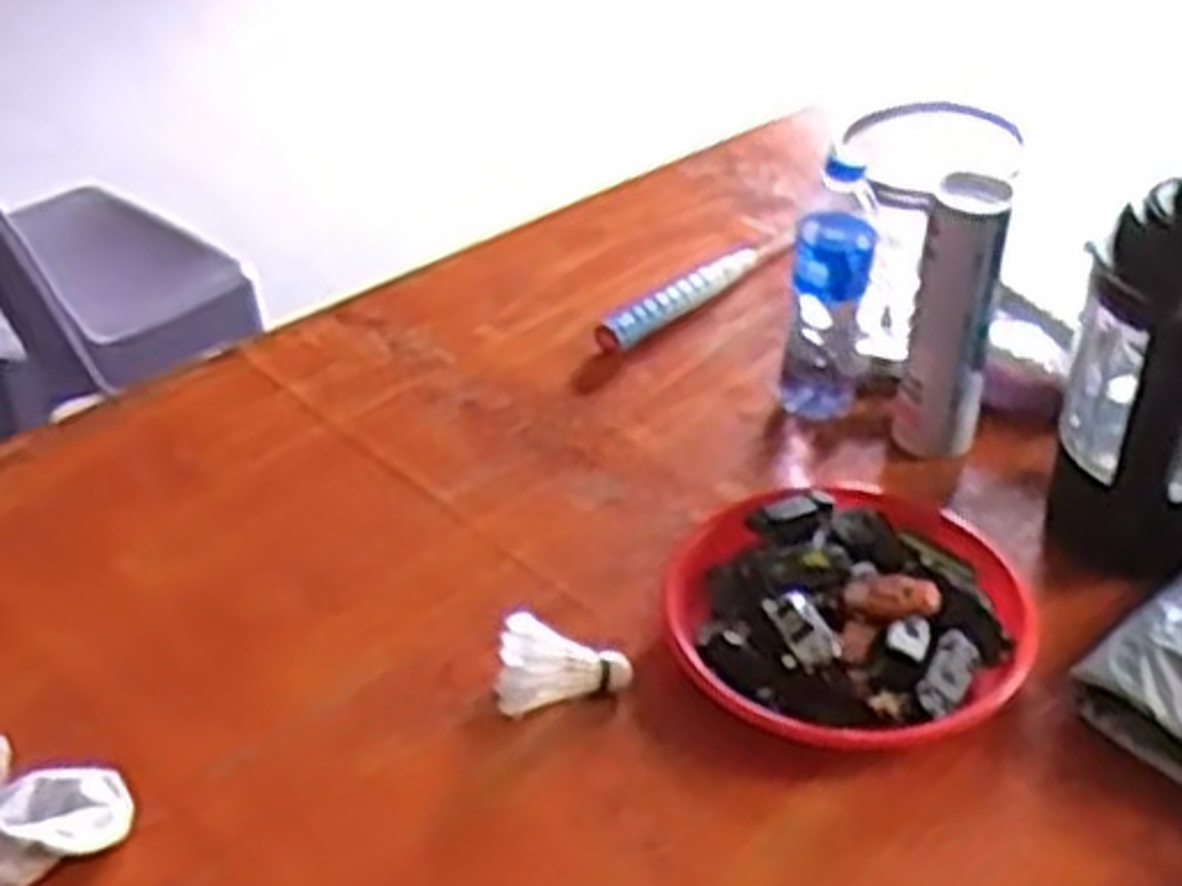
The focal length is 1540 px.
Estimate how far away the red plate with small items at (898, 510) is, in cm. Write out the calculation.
Edge pixels: (661, 617), (1040, 617)
Physical span ≈ 26.3 cm
Apparent span = 1040 − 661 = 379 px
Depth = focal length × physical span ÷ apparent span = 1540 × 26.3 ÷ 379 = 106.9 cm
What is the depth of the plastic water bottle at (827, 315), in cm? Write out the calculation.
Edge pixels: (839, 210), (809, 421)
Physical span ≈ 17.5 cm
Apparent span = √((839 − 809)² + (421 − 210)²) = 213 px
Depth = focal length × physical span ÷ apparent span = 1540 × 17.5 ÷ 213 = 126.5 cm
